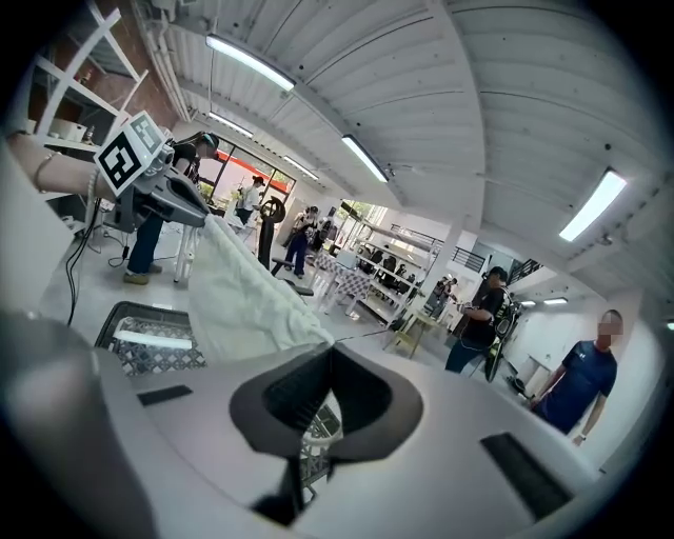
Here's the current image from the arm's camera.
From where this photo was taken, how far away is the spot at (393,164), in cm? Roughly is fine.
260 cm
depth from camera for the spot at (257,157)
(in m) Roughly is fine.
4.28 m
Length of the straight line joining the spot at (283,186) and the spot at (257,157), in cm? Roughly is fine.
133 cm
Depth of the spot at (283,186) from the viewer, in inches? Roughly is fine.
191 in
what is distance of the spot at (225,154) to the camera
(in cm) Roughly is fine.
380 cm
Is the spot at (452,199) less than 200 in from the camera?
yes
